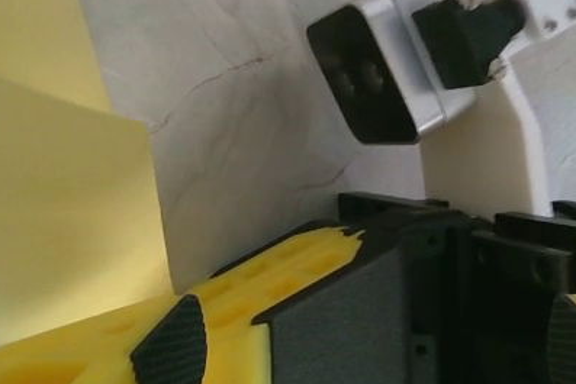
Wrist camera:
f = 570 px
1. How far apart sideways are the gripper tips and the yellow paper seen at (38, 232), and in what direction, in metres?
Roughly 0.073 metres left.
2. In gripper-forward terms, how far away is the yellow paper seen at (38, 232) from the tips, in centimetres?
Close to 3.1 centimetres.
